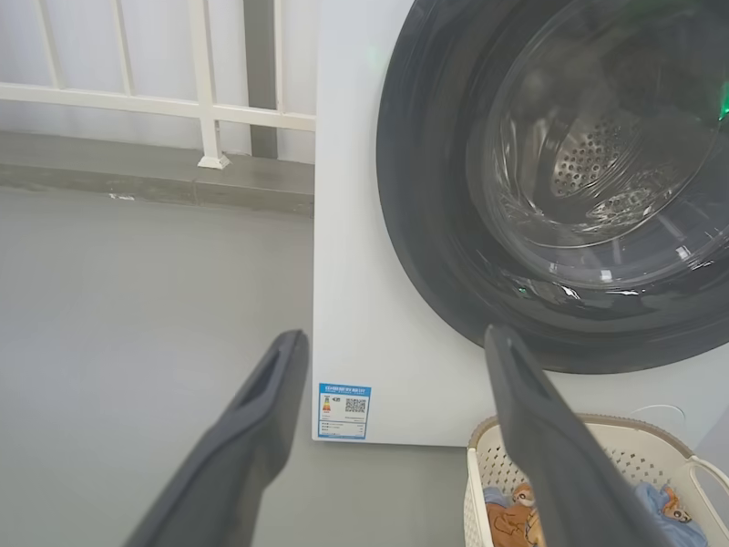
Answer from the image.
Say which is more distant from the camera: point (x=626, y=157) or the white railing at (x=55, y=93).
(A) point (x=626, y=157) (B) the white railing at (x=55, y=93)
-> B
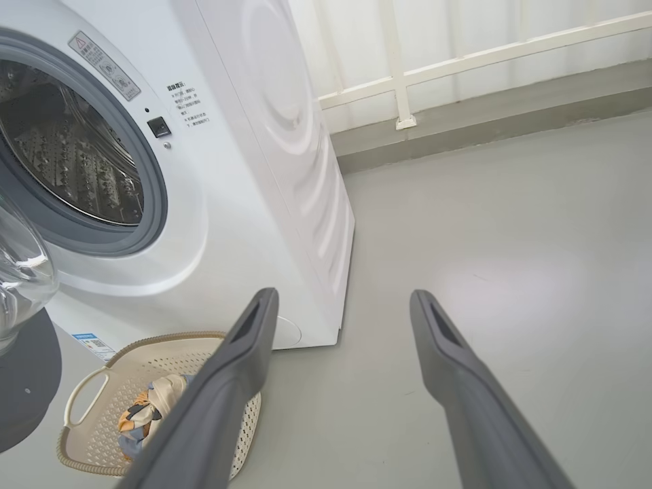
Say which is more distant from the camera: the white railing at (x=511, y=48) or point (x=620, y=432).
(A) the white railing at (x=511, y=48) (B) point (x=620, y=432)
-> A
